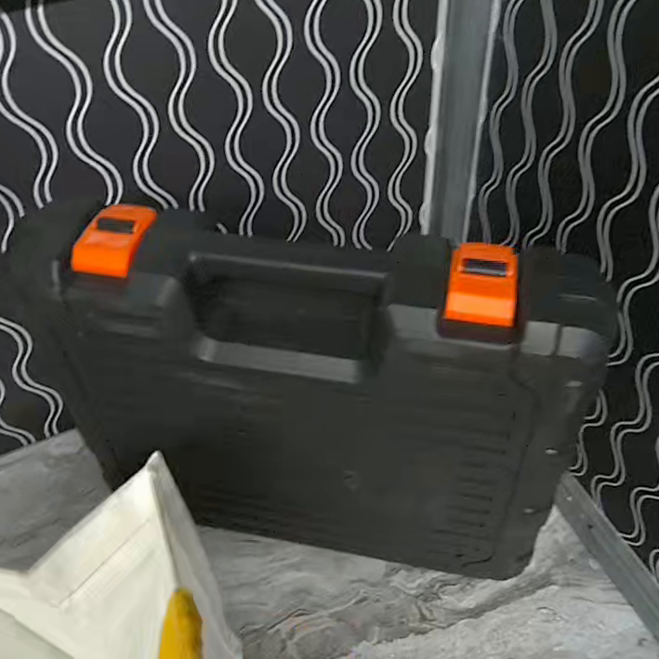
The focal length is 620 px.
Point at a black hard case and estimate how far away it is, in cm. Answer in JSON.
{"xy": [349, 423], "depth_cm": 41.3}
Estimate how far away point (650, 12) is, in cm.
38.3
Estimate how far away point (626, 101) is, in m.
0.42
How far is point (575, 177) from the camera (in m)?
0.49
